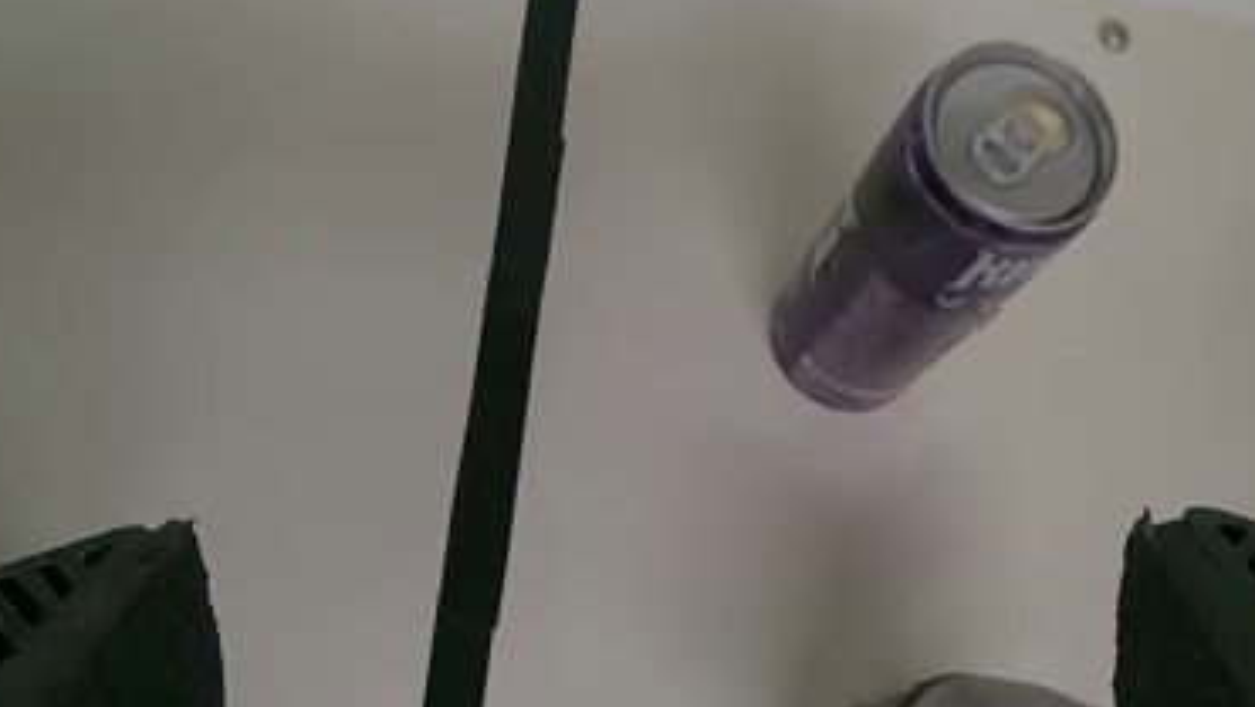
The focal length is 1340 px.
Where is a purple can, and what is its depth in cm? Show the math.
Pixel: (931, 235)
Edge pixels: (859, 176), (1017, 286)
Span in pixels = √((1017 - 859)² + (286 - 176)²) = 193 px
Real span ≈ 5.3 cm
Distance from the camera = focal length × real span / span in pixels = 1340 × 5.3 / 193 = 36.8 cm
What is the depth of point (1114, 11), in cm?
55.3
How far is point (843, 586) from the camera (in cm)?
45.9
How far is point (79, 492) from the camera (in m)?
0.406
